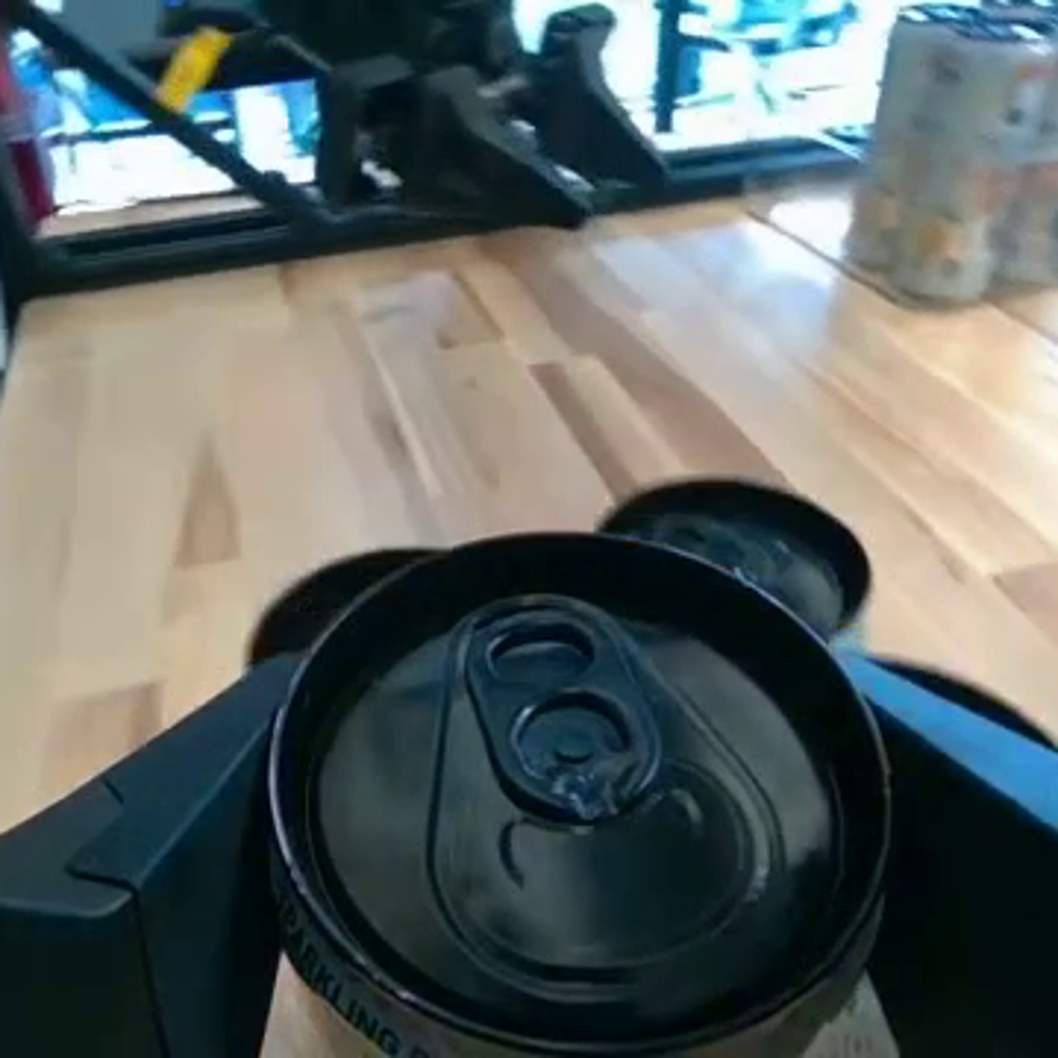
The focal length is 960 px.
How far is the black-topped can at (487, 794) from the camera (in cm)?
8.4
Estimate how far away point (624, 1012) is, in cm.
7.4
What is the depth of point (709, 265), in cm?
69.3
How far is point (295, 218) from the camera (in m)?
0.72
